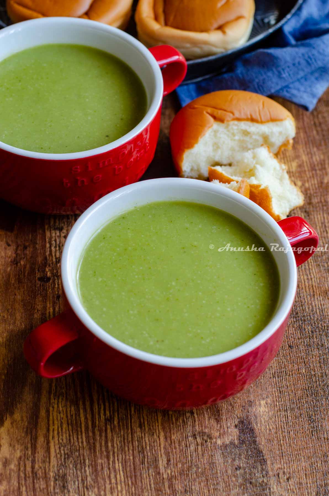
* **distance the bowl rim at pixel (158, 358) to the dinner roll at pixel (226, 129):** 8 in.
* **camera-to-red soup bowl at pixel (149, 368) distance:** 15 in.
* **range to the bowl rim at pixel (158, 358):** 15 in.
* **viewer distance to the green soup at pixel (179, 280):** 17 in.
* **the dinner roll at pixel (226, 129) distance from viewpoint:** 21 in.
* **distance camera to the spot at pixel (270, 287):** 17 in.
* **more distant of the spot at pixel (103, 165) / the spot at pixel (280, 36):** The spot at pixel (280, 36).
